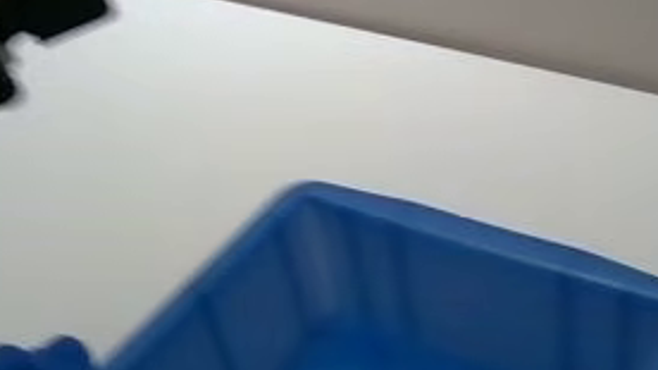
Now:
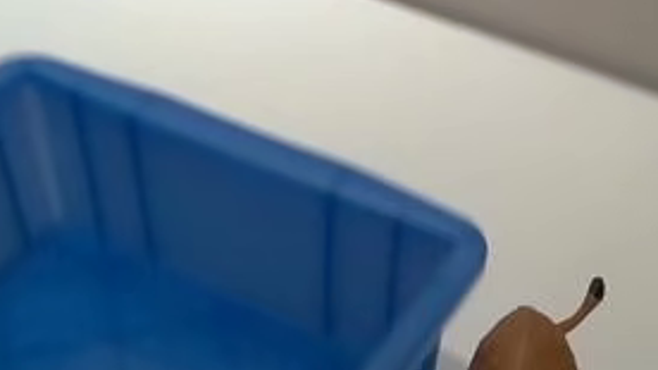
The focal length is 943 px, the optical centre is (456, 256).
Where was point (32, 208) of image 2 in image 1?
[312, 303]
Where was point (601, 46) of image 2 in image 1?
out of view
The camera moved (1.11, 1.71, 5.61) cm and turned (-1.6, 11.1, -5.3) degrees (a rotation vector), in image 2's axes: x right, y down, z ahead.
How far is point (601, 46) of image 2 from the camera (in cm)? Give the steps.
Match in image 1: out of view, so can't triangulate
Estimated depth ≈ 49.2 cm
